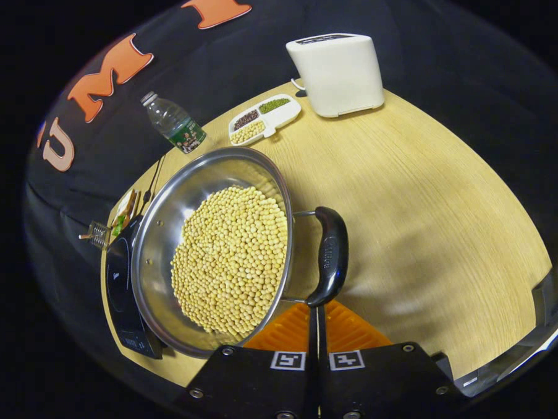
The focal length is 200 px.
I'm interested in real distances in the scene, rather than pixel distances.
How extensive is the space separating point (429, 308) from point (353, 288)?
7.0 centimetres

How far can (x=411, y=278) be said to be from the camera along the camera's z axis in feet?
0.43

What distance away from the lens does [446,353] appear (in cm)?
7.6

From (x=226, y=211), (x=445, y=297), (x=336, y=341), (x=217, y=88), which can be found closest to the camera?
(x=336, y=341)

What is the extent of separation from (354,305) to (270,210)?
0.14m

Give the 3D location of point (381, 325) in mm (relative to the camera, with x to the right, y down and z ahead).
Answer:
(79, 103, 121)

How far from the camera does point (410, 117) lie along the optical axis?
0.22 m

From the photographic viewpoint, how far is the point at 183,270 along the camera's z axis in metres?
0.25

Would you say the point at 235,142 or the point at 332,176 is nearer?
the point at 332,176

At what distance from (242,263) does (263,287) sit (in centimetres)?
4.1

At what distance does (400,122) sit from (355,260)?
0.22 metres

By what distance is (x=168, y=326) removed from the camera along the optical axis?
0.591ft

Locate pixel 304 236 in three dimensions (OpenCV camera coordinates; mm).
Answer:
(25, 29, 195)

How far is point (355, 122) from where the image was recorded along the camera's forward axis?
255 mm

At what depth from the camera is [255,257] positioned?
0.21 metres

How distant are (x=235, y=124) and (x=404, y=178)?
0.35 m

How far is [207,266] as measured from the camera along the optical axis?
9.13 inches

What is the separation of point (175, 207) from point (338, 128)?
27.4 centimetres

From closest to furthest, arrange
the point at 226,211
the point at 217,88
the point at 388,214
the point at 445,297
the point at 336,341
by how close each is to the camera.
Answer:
the point at 336,341, the point at 445,297, the point at 388,214, the point at 226,211, the point at 217,88

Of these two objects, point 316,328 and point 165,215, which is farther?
point 165,215

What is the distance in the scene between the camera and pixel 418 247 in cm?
14.0

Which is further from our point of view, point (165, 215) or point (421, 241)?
point (165, 215)

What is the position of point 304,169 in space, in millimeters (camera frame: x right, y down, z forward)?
(30, -55, 243)
